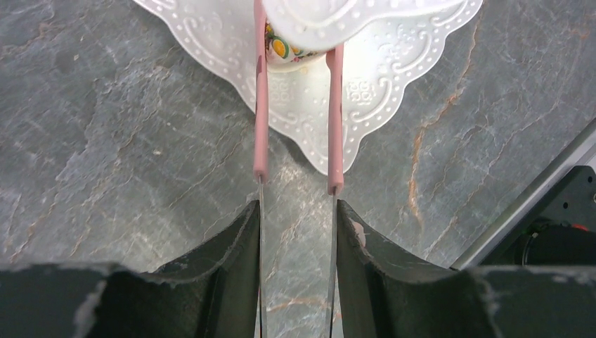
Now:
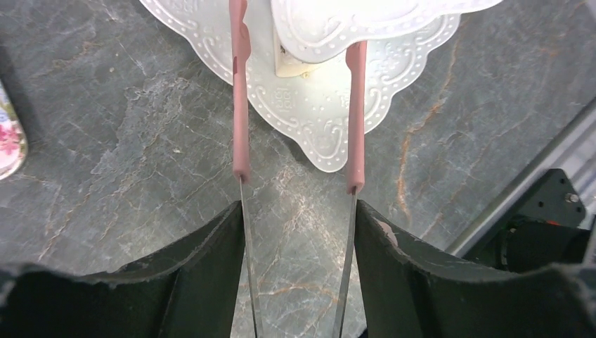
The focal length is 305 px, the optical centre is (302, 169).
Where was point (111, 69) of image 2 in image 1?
[75, 56]
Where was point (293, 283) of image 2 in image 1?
[292, 298]
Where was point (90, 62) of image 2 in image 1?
[49, 48]
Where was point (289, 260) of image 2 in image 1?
[288, 273]
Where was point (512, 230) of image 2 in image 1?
[534, 235]
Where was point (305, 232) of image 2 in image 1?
[305, 242]
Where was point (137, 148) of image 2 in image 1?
[110, 150]
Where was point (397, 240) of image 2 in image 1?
on the gripper
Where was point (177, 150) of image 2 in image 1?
[157, 151]
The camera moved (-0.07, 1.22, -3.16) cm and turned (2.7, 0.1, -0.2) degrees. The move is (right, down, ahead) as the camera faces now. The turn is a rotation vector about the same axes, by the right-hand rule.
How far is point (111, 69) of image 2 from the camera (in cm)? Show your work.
In image 1: (75, 56)
Lens distortion: small
Without the rotation = (75, 56) rotated by (-2.7, -0.1, 0.2) degrees = (78, 71)
Shift in x = 78 - 111 = -33 px
Pixels from centre = 78 - 302 = -224 px
Depth = (focal length * move right - pixels from centre * move ahead) / shift = (305 * (-0.07) - (-224) * (-3.16)) / (-33) = (-21.35 - 707.84) / (-33) = -729.19 / (-33) = 22.1 cm
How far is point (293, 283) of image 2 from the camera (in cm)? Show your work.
In image 1: (292, 298)
Lens distortion: small
Without the rotation = (292, 298) rotated by (-2.7, -0.1, 0.2) degrees = (291, 315)
Shift in y = 315 - 283 = 32 px
Pixels from centre = 315 - 169 = 146 px
Depth = (focal length * move down - pixels from centre * move ahead) / shift = (305 * 1.22 - 146 * (-3.16)) / 32 = (372.1 - (-461.36)) / 32 = 833.46 / 32 = 26.0 cm
